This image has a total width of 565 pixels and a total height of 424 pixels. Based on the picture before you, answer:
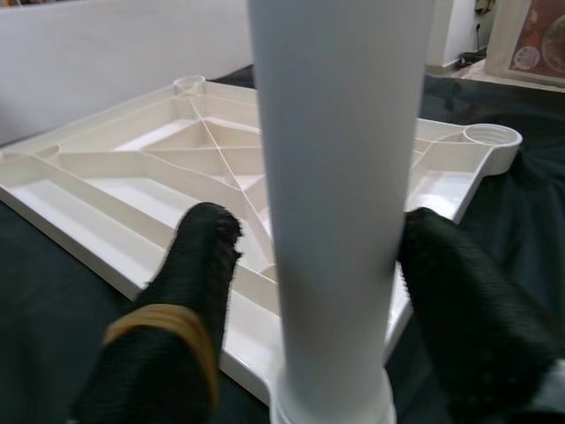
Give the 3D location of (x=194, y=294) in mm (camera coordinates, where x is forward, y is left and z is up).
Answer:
(64, 17, -16)

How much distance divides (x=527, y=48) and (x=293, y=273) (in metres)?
0.623

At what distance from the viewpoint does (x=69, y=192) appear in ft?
1.146

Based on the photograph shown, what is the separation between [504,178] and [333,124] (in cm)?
33.6

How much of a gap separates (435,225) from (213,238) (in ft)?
0.171

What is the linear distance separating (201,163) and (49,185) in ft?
0.532

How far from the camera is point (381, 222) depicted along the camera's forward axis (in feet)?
0.272

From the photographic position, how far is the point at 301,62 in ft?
0.213

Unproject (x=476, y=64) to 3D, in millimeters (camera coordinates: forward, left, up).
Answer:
(622, -328, 253)

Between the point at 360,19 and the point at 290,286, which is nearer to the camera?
the point at 360,19

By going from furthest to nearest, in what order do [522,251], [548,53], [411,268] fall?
[548,53] → [522,251] → [411,268]

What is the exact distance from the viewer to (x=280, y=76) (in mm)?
68

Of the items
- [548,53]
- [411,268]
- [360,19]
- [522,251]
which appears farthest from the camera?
[548,53]

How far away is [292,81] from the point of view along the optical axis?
0.067 meters

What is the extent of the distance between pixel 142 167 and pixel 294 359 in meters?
0.318

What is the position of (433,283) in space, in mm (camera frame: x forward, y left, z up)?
(78, -31, -16)

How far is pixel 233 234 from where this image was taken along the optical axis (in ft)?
0.284

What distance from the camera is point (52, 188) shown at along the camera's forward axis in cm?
35.9

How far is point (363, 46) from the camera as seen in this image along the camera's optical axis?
0.063m

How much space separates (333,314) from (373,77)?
0.059m

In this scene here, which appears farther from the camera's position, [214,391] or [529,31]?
[529,31]

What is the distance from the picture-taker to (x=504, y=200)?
0.319 meters

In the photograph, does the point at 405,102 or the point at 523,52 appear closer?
the point at 405,102
